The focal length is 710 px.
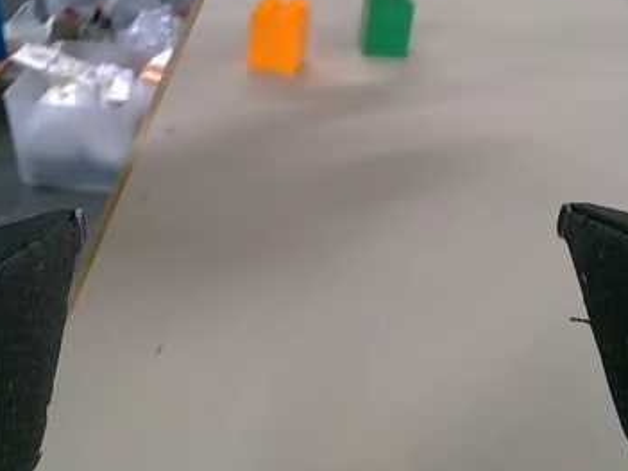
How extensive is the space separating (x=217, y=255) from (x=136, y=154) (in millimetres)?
87

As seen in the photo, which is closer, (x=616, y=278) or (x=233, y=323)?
(x=616, y=278)

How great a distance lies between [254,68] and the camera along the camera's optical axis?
0.442 m

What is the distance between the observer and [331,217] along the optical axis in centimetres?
31.7

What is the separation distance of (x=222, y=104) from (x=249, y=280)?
0.504 ft

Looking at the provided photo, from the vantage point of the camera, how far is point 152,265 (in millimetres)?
276

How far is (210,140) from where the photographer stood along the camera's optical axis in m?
0.363

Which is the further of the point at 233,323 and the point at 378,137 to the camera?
the point at 378,137

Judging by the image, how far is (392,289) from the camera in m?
0.279

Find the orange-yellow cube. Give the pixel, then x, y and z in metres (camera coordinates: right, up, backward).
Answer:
[278, 34], at (-0.023, 0.125, -0.428)

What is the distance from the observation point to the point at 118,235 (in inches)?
11.36

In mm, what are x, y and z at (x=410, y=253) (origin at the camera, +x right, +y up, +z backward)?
(40, -7, -300)

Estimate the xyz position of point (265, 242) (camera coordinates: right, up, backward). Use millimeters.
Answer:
(-21, -2, -297)

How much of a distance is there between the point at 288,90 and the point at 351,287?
183 millimetres

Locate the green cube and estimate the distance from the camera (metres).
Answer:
(389, 18), 0.472 metres

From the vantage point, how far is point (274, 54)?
1.434 ft

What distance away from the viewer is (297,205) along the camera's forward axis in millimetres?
323

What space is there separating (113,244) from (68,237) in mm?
194
